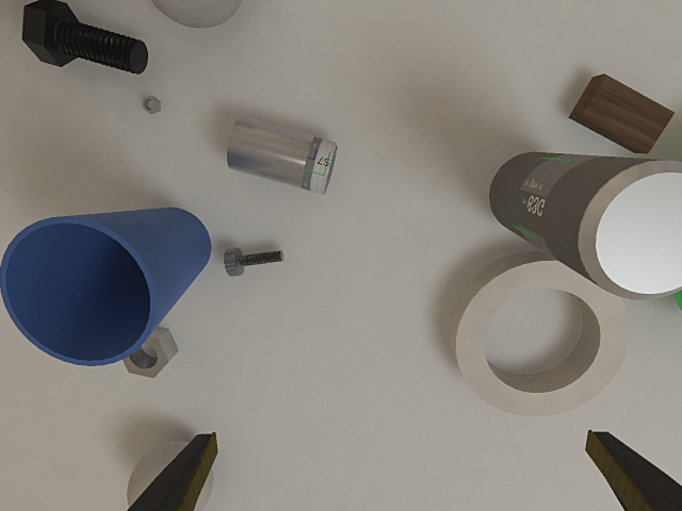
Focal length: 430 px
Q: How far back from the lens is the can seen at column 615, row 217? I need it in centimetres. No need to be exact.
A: ~15 cm
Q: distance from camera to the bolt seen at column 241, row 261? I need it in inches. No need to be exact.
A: ~12 in
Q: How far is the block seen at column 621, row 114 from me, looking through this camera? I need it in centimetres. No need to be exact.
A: ~25 cm
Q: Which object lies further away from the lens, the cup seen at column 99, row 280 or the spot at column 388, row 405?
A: The spot at column 388, row 405
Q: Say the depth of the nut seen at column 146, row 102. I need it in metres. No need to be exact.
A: ~0.28 m
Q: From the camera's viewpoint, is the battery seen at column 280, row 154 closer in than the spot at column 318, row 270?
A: Yes
